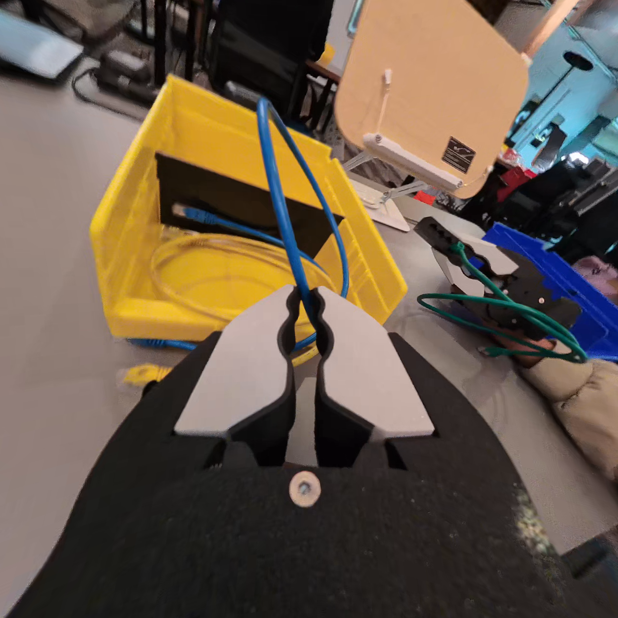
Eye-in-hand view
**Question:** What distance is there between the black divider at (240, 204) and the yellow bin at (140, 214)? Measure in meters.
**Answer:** 0.105 m

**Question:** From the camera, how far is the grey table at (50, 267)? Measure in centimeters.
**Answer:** The camera is 20.7 cm from the grey table at (50, 267).

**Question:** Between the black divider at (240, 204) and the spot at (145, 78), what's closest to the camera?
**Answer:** Closer: the black divider at (240, 204)

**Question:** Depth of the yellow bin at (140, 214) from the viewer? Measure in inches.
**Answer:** About 7.8 in from the camera.

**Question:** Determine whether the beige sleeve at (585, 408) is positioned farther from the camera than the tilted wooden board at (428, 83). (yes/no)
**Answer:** no

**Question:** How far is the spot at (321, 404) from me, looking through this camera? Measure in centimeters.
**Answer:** 7.1 cm, roughly.

